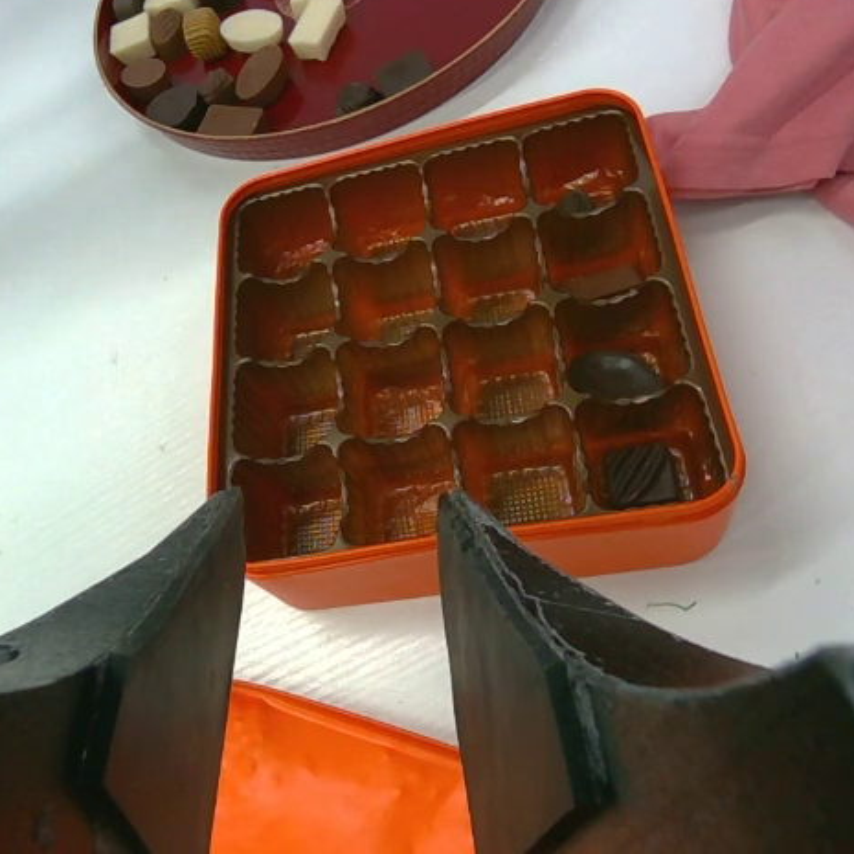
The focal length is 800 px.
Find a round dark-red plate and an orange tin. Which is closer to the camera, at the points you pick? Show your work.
Round dark-red plate: pixel (450, 17), depth: about 44.0 cm
Orange tin: pixel (423, 285), depth: about 34.3 cm
Compare the depths: 34.3 < 44.0
Closer to the camera: orange tin
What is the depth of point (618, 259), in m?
0.326
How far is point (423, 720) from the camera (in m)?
0.293
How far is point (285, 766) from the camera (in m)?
0.298
